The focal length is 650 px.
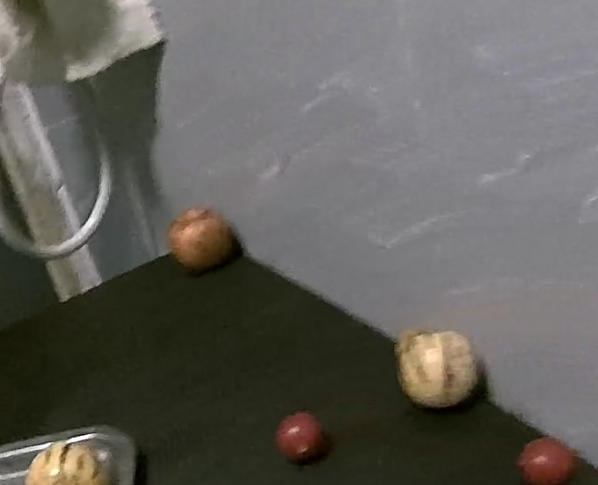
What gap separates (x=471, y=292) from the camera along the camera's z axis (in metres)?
0.414

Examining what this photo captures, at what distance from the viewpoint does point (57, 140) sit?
2.846 feet

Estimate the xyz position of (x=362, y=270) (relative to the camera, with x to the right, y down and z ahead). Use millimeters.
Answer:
(50, 21, 515)

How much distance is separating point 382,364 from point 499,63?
24.7cm

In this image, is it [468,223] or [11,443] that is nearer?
[468,223]

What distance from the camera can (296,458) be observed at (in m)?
0.397

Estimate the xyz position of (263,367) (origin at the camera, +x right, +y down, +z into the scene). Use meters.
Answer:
(-0.027, 0.097, 0.504)

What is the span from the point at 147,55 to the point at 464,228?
1.429ft

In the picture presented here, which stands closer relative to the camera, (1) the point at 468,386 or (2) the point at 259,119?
(1) the point at 468,386

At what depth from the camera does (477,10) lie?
318 millimetres

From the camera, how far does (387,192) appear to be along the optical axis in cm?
45.1

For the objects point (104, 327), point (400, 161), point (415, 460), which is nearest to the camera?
point (415, 460)

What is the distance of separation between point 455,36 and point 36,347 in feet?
1.553

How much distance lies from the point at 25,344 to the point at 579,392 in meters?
0.501

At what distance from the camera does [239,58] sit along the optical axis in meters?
0.533

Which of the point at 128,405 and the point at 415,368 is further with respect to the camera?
the point at 128,405

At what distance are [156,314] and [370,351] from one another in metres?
0.218

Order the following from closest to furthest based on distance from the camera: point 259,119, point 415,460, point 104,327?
1. point 415,460
2. point 259,119
3. point 104,327

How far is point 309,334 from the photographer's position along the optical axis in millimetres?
534

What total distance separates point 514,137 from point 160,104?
1.541 ft

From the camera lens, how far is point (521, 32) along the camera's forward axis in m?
0.302

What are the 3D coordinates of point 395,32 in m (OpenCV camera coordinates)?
(0.060, -0.125, 0.375)

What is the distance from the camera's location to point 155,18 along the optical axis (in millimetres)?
622
